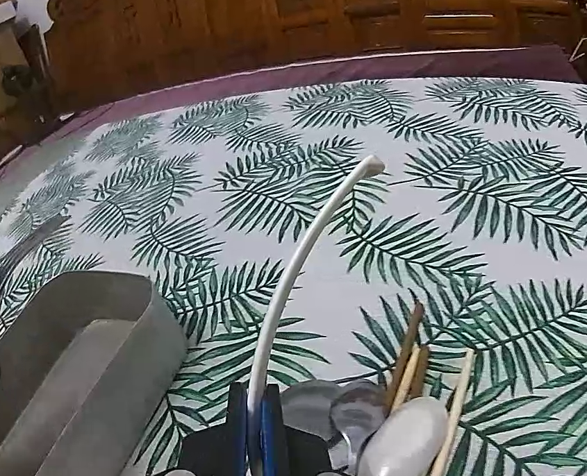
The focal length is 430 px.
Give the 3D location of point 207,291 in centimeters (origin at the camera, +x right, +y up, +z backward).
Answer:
(-6.5, -4.0, -31.8)

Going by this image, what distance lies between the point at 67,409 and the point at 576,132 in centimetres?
53.3

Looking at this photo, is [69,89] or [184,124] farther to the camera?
[69,89]

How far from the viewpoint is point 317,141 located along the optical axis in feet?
1.581

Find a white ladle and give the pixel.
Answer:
[298, 269]

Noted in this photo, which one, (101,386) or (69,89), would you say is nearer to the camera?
(101,386)

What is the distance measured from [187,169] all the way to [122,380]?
1.129 ft

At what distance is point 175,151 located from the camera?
58.0 cm

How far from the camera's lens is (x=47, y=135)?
1.549 meters

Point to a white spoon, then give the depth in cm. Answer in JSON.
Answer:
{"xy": [406, 443], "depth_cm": 17.2}

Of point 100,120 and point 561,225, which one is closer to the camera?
point 561,225

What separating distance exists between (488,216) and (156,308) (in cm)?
24.8

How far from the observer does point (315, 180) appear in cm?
40.4

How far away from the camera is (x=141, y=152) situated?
0.616 meters

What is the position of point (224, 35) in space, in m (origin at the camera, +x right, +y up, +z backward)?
(-0.218, 0.699, -1.338)

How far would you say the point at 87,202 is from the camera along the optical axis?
536 millimetres

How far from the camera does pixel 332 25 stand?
117.9 cm

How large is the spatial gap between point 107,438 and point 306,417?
11.0 cm

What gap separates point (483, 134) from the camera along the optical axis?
0.410 m
